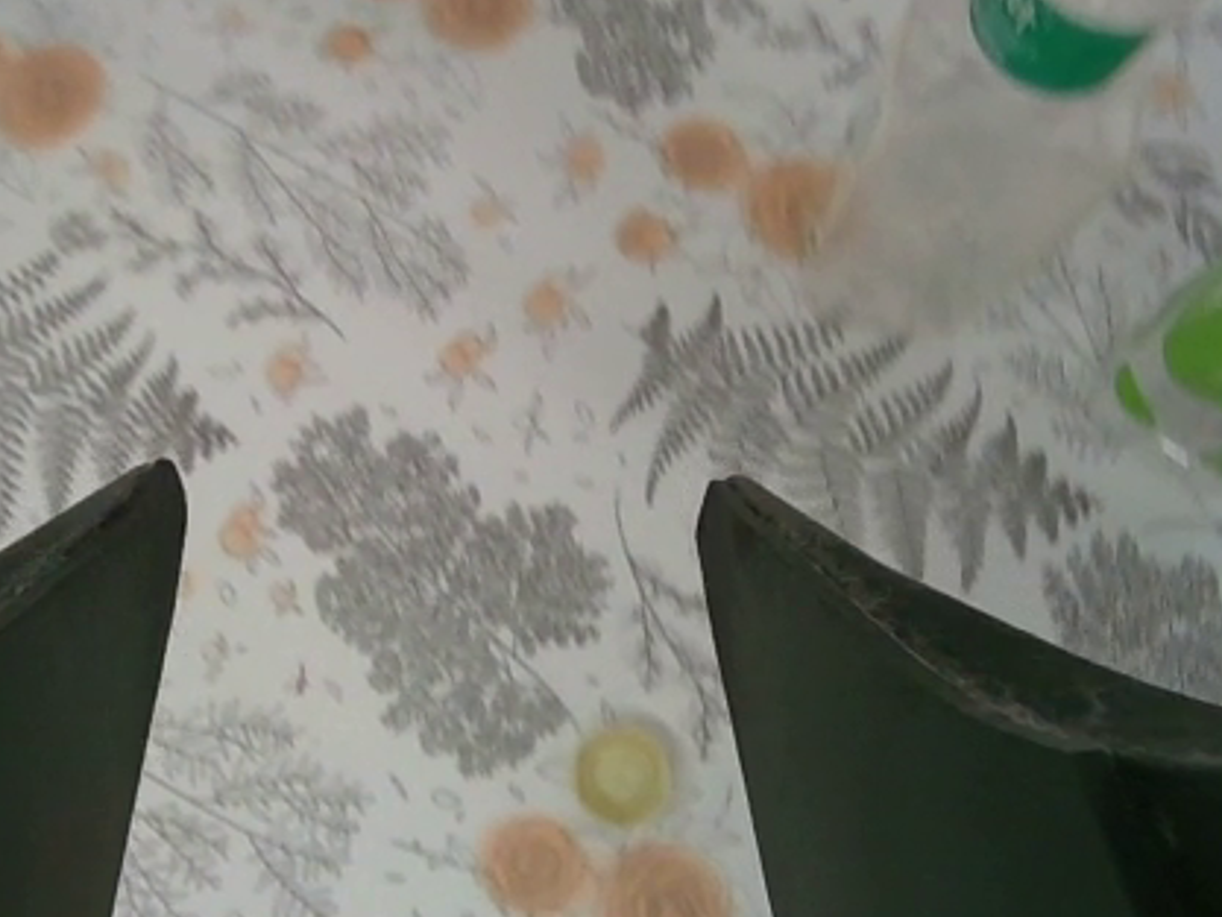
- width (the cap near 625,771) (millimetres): 30
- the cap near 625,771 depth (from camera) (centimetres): 36
